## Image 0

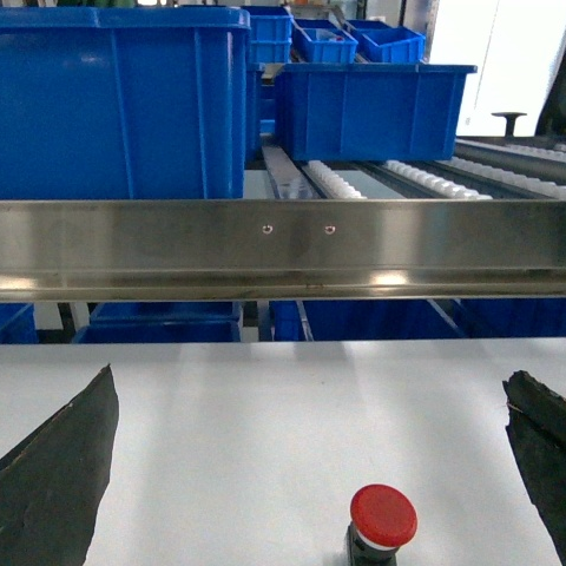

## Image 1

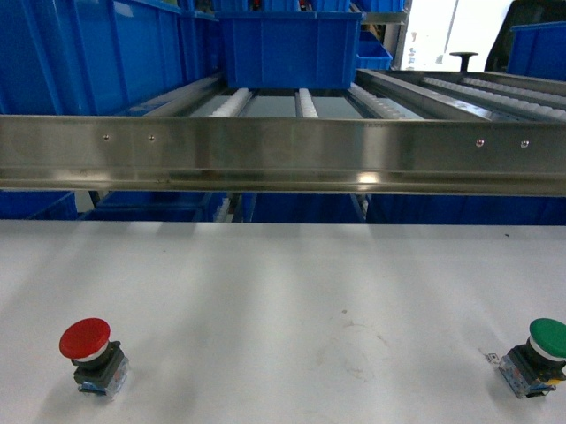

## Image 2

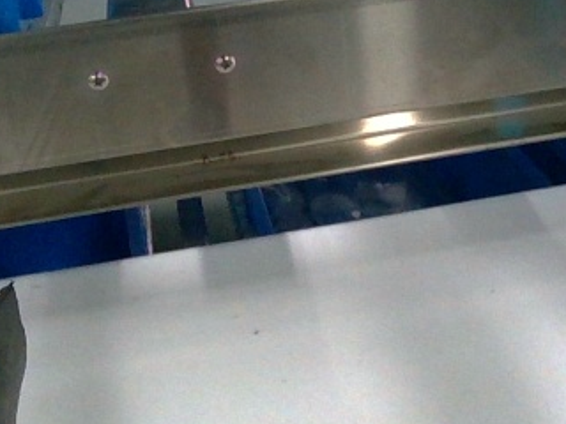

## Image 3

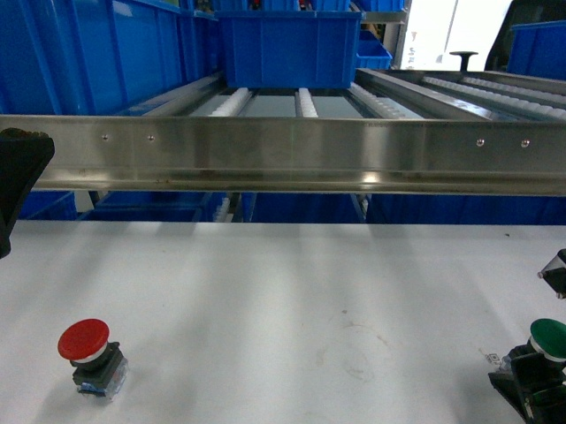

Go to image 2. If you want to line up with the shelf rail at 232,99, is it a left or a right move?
left

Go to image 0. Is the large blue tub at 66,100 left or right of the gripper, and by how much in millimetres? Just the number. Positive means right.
-170

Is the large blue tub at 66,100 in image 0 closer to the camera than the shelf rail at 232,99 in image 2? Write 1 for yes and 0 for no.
0

